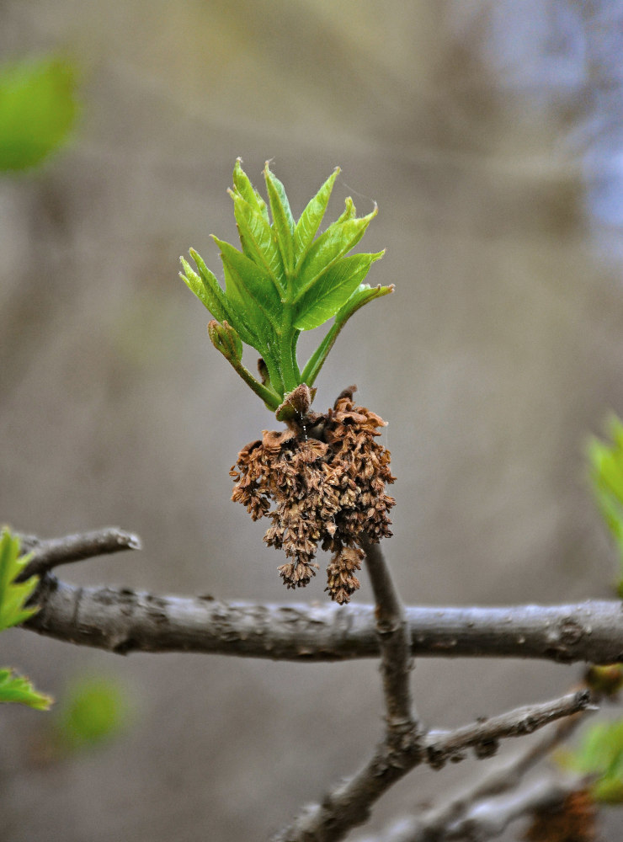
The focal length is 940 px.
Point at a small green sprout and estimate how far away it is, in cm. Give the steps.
Location: (283, 284)
Edge pixels: (256, 393), (335, 169)
Apparent size = √((335 - 256)² + (393 - 169)²) = 238 px
True size ≈ 3.8 cm
Depth = focal length × true size / apparent size = 940 × 3.8 / 238 = 15.0 cm
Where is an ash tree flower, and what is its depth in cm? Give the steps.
Location: (271, 321)
Edge pixels: (268, 166), (332, 597)
Apparent size = √((332 - 268)² + (597 - 166)²) = 436 px
True size ≈ 6.8 cm
Depth = focal length × true size / apparent size = 940 × 6.8 / 436 = 14.7 cm
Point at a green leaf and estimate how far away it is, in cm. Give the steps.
Location: (281, 219)
Edge pixels: (267, 162), (290, 273)
Apparent size = √((290 - 267)² + (273 - 162)²) = 113 px
True size ≈ 1.8 cm
Depth = focal length × true size / apparent size = 940 × 1.8 / 113 = 15.0 cm
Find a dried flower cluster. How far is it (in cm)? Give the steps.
Location: (319, 491)
Edge pixels: (306, 386), (331, 597)
Apparent size = √((331 - 306)² + (597 - 386)²) = 212 px
True size ≈ 3.2 cm
Depth = focal length × true size / apparent size = 940 × 3.2 / 212 = 14.2 cm
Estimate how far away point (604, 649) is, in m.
0.20
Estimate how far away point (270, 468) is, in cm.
14.5
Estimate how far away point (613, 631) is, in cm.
19.9
